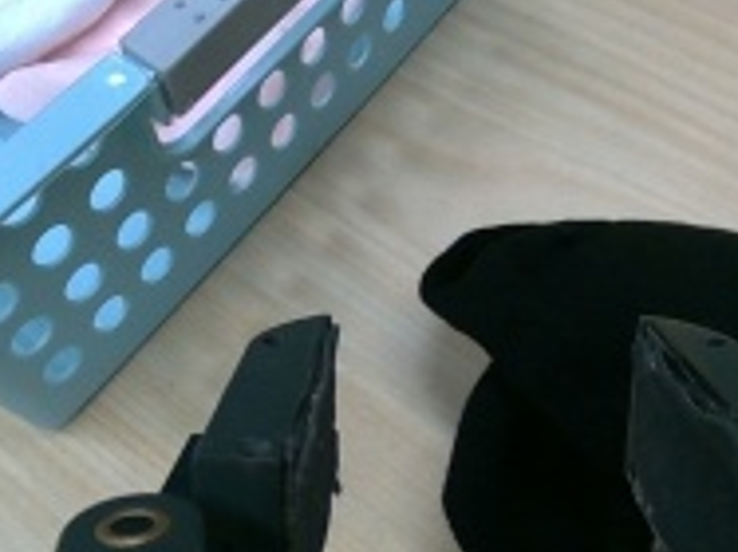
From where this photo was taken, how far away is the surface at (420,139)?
0.234m
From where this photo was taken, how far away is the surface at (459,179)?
0.227m
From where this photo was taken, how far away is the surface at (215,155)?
0.193m
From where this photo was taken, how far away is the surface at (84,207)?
0.166m
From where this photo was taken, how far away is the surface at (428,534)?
0.184m
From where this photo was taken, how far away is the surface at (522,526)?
0.168m
